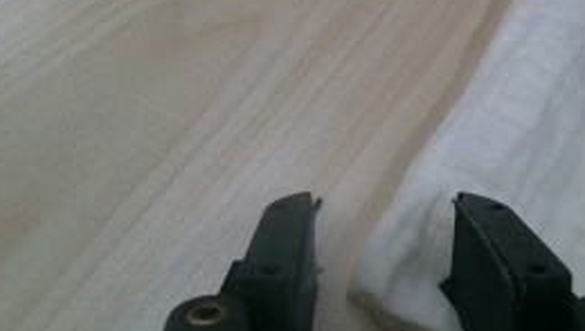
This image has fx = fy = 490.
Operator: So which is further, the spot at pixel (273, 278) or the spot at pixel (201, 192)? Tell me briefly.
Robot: The spot at pixel (201, 192), by depth.
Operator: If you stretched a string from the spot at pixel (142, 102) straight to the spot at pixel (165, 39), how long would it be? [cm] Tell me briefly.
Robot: Straight line: 2.2 centimetres.
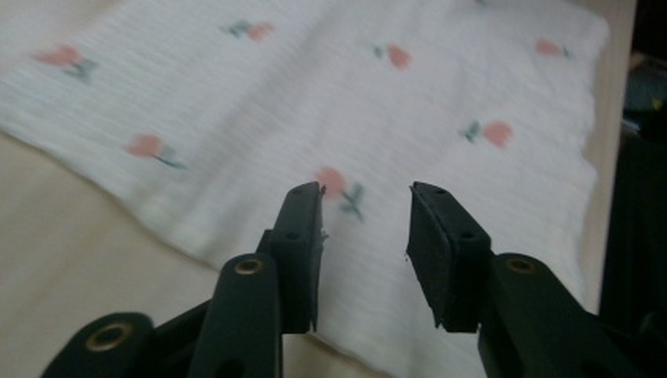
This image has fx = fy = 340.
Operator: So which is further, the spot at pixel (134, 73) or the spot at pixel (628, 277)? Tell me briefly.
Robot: The spot at pixel (628, 277), by depth.
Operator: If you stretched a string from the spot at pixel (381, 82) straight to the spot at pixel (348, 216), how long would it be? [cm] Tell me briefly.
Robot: Straight line: 8.3 centimetres.
